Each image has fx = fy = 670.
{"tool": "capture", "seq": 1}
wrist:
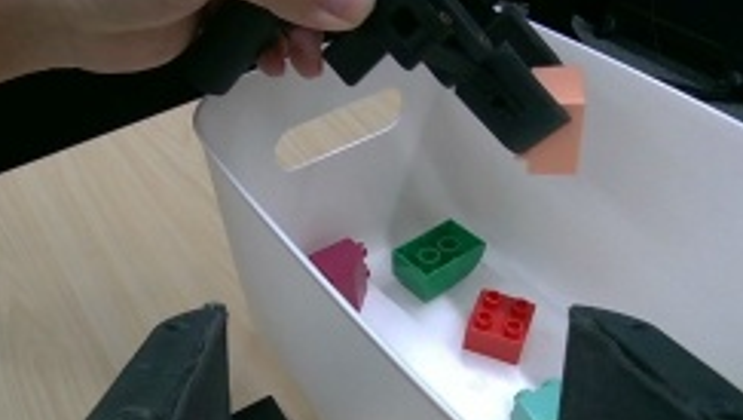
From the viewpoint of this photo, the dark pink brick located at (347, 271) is 38 cm away.
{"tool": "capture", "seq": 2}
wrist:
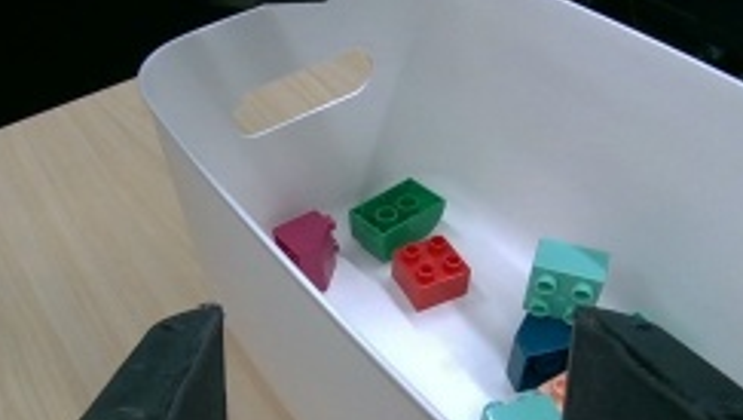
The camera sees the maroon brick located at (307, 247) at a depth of 36 cm.
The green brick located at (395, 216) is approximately 4 cm in width.
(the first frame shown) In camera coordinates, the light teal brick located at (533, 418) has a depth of 31 cm.
